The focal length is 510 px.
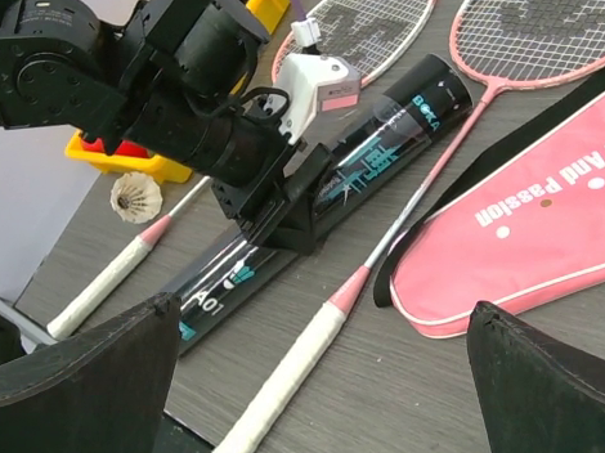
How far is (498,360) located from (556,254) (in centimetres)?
27.0

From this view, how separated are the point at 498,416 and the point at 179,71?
27.4 centimetres

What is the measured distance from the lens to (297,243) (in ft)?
1.527

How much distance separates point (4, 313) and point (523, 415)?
2.699 ft

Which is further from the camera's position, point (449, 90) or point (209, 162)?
point (449, 90)

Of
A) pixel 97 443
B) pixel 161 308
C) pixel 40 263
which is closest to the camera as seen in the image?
pixel 97 443

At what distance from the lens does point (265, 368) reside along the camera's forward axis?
1.523ft

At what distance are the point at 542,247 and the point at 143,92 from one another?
296mm

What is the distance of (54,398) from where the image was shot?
0.084m

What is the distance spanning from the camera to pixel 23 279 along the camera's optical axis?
833 millimetres

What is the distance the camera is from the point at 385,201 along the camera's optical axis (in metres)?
0.487

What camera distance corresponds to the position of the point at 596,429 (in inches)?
2.92

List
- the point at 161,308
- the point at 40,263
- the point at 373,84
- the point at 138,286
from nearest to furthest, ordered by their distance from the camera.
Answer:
the point at 161,308 < the point at 373,84 < the point at 138,286 < the point at 40,263

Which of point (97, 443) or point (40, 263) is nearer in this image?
point (97, 443)

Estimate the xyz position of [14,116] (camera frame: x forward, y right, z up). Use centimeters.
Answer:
(31.4, -17.3, 6.6)

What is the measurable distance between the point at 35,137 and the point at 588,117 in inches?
30.38

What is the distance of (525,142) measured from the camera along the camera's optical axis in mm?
425

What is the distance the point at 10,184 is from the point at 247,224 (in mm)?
555

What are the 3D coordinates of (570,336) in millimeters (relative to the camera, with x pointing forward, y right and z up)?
(338, 188, -77)

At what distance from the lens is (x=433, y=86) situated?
453 millimetres

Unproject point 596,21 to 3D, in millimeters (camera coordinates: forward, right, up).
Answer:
(454, 271, 189)

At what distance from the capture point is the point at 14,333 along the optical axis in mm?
533

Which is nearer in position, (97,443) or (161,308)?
(97,443)
